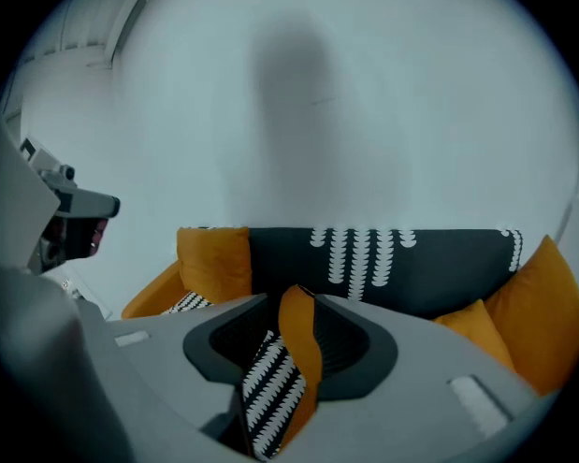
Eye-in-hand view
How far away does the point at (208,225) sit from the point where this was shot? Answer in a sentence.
Relative to the camera, the point at (208,225) sits at a depth of 71.7 centimeters.
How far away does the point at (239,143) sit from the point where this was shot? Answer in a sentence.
Relative to the camera, the point at (239,143) sits at a depth of 41.0 centimeters.
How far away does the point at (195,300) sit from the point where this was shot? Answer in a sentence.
Relative to the camera, the point at (195,300) sits at a depth of 63.3 centimeters.
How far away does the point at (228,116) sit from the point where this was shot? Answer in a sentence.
Relative to the camera, the point at (228,116) sits at a depth of 36.9 centimeters.
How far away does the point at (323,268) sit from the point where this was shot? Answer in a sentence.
Relative to the camera, the point at (323,268) sits at a depth of 42.9 centimeters.
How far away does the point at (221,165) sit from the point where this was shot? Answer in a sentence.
Relative to the camera, the point at (221,165) sits at a depth of 48.4 centimeters.
